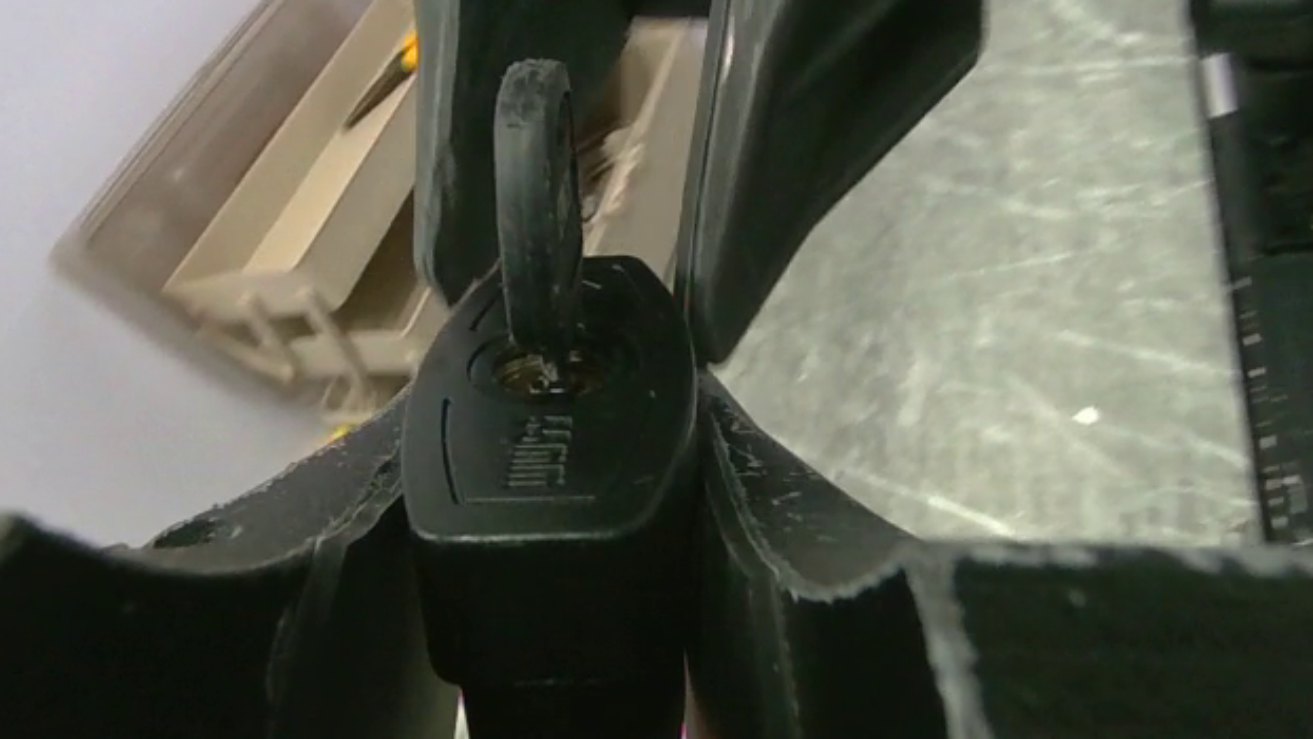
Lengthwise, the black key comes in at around 3.0 cm.
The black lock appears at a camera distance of 8.5 cm.
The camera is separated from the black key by 8.8 cm.
